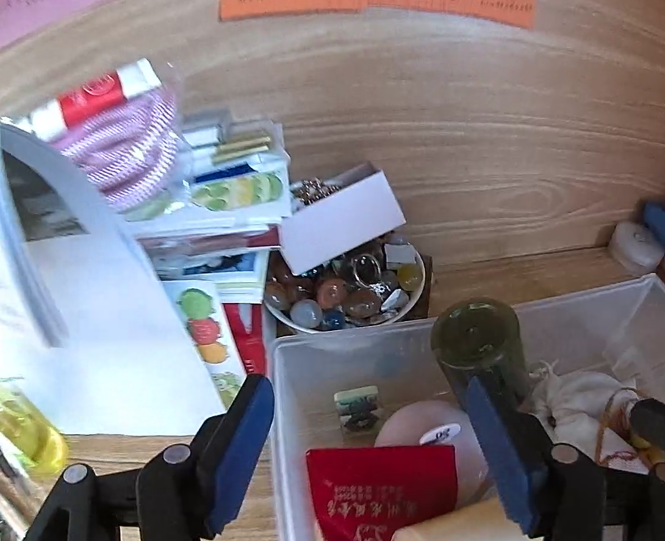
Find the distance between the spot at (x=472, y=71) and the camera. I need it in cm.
21.8
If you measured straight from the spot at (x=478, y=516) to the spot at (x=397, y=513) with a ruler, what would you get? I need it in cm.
3.9
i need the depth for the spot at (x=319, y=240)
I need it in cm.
20.7
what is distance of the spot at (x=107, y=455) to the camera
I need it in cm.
19.8
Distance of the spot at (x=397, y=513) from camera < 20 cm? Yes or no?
Yes
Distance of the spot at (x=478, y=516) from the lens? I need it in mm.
114
